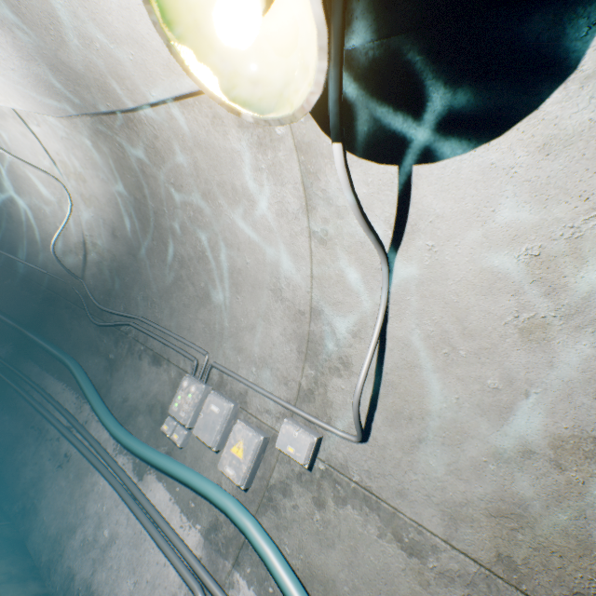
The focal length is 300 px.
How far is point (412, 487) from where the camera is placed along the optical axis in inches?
70.8

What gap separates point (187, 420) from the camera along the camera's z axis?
2732 mm

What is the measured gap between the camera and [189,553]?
2268 millimetres

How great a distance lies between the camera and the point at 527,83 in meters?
0.98

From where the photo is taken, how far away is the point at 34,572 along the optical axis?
2.83 metres

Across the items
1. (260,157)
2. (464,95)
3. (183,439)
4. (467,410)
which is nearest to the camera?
(464,95)

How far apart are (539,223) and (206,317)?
8.72 ft

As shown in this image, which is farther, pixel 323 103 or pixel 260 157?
pixel 260 157

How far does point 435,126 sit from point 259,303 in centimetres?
174

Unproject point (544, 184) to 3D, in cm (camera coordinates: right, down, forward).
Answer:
(93, -43, 112)

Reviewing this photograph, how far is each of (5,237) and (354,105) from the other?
5.66 meters

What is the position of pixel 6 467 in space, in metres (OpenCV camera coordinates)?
(-3.45, 2.00, 3.52)

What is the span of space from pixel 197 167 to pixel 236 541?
2.84m

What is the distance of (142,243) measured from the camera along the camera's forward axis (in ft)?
11.3

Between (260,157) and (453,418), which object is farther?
(260,157)

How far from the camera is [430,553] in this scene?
1.68m

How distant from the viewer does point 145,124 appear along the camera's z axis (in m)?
2.28

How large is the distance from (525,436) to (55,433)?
181 inches

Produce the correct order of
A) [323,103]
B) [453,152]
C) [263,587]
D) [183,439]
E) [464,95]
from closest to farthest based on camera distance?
1. [464,95]
2. [453,152]
3. [323,103]
4. [263,587]
5. [183,439]

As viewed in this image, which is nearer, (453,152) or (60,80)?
(453,152)

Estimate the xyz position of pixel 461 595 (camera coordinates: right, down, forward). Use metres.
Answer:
(0.86, 1.57, 1.57)

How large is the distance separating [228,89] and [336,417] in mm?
1982

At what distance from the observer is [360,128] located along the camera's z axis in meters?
1.38
